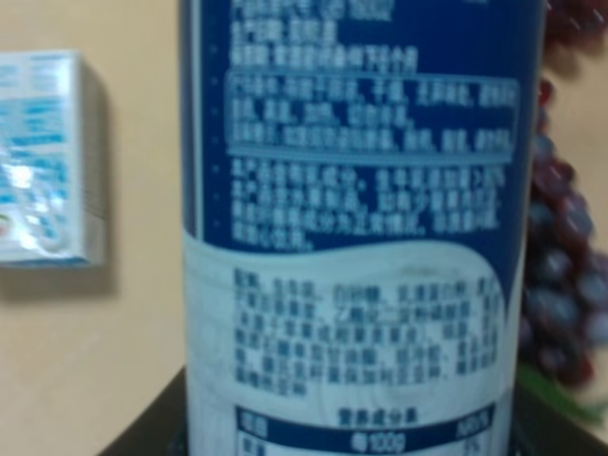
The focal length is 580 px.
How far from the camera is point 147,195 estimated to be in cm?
32.8

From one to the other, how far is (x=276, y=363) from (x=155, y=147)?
280mm

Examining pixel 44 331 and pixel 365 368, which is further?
pixel 44 331

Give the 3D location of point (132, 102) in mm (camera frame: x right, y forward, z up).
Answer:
(-99, 333, 72)

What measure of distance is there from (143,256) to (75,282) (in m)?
0.039

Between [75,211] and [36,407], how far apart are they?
0.112 meters

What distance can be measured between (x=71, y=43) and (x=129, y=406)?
20.6 centimetres

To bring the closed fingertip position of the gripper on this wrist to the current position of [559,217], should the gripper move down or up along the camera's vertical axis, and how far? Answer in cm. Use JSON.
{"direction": "up", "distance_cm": 3.5}

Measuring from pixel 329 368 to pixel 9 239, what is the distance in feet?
0.819

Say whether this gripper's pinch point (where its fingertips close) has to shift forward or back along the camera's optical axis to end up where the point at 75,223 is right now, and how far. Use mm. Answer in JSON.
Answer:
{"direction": "forward", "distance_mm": 158}

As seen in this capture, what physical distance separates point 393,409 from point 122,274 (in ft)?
0.896

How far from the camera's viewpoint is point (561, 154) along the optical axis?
34.7cm

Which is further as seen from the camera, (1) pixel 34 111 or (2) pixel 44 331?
(2) pixel 44 331

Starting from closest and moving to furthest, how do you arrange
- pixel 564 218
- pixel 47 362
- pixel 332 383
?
pixel 332 383 → pixel 564 218 → pixel 47 362

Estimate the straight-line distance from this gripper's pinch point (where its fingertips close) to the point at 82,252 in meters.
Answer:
0.196

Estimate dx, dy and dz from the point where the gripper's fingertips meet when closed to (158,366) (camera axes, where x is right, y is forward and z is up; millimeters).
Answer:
(-83, 195, -45)

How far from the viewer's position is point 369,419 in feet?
0.235

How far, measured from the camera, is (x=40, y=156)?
0.276 metres

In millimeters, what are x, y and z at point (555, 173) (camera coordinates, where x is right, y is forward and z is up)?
(120, 281, 27)

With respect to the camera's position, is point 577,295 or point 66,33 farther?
point 66,33

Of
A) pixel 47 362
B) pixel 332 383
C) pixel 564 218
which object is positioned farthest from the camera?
pixel 47 362

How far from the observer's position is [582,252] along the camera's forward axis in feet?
0.919

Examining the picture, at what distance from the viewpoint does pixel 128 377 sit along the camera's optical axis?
0.314 meters

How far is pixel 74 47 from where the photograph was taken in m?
0.333

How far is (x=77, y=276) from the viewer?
1.048 ft

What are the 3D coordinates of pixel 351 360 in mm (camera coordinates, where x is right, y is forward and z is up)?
(5, 71, -16)

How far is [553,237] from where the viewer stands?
0.279 metres
